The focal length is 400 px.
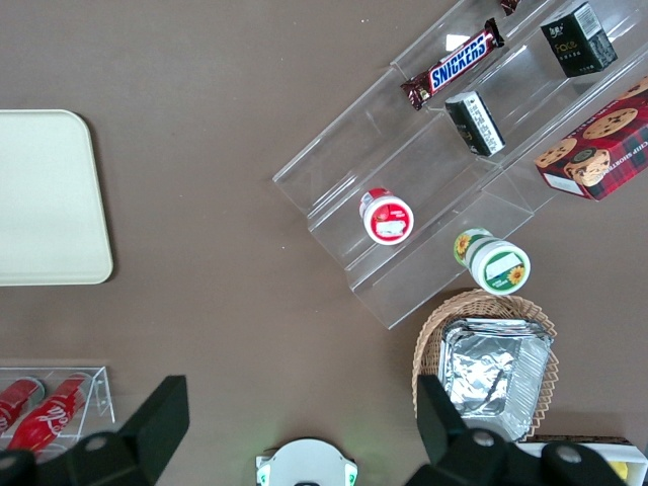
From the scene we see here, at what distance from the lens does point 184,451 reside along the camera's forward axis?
0.736m

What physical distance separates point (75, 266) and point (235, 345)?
0.275 metres

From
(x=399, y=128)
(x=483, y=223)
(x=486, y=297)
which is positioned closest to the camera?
(x=483, y=223)

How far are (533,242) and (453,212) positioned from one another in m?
0.155

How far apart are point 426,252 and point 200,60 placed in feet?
1.332

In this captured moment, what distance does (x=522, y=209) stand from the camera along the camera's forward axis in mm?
506

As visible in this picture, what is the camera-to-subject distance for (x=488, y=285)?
0.387 m

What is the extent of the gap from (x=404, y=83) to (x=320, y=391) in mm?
519

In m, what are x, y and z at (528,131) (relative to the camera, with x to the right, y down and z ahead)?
(0.276, -0.152, 0.563)

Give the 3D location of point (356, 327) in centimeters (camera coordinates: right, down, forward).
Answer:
(4.5, 14.7, 67.3)

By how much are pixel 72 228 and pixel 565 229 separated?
0.754m

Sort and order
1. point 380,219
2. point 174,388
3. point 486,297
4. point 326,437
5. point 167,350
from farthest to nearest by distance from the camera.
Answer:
point 326,437
point 167,350
point 486,297
point 380,219
point 174,388

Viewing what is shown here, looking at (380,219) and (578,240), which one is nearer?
(380,219)

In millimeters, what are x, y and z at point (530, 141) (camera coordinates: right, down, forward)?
(269, -133, 544)

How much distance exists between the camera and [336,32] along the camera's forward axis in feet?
1.764

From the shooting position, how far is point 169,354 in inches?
26.77

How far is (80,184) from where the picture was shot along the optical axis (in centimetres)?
58.5

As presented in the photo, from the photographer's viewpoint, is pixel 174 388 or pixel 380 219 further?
pixel 380 219

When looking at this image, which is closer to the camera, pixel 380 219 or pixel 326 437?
pixel 380 219

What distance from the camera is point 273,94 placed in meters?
0.559

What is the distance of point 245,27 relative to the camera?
53.2 cm

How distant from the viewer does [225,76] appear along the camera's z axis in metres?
0.550

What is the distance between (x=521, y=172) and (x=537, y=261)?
186 mm
